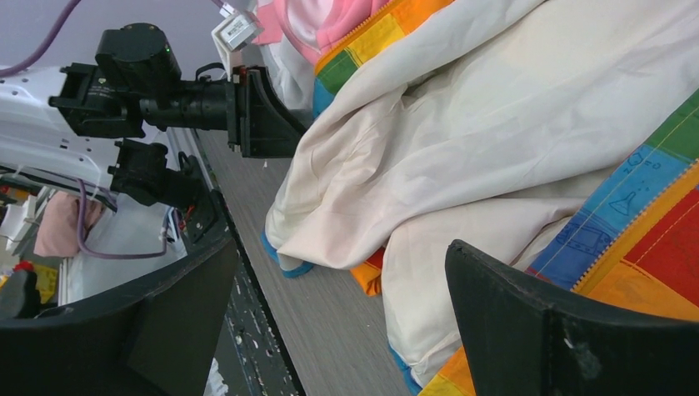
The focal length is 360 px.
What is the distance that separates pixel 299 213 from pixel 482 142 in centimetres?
20.3

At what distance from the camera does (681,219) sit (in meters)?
0.197

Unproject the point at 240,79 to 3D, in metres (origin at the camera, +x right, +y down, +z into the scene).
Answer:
(-0.121, -0.132, 0.400)

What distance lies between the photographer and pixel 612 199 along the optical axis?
220 mm

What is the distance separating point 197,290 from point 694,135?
0.862 ft

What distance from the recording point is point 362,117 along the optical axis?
1.184 feet

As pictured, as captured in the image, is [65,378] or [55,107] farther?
[55,107]

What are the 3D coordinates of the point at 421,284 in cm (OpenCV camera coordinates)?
(5.7, 6.8, 28.4)

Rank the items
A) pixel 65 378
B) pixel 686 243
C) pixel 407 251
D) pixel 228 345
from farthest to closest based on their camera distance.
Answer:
pixel 228 345, pixel 407 251, pixel 686 243, pixel 65 378

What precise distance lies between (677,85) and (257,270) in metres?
0.466

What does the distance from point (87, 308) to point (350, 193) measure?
0.935 ft

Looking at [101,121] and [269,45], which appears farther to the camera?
[269,45]

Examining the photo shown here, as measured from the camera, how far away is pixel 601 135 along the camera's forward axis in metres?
0.237

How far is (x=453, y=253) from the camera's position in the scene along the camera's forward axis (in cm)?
14.0

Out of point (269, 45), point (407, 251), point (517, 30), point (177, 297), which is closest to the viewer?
point (177, 297)

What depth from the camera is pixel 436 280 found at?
0.276 metres

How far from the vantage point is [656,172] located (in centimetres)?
20.8

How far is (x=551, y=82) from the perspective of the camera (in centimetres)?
29.4

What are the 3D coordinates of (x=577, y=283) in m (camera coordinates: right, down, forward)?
(0.147, 0.055, 0.230)

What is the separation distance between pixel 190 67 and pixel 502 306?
34.99 inches

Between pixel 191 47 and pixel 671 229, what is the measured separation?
871 millimetres

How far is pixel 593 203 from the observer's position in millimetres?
226
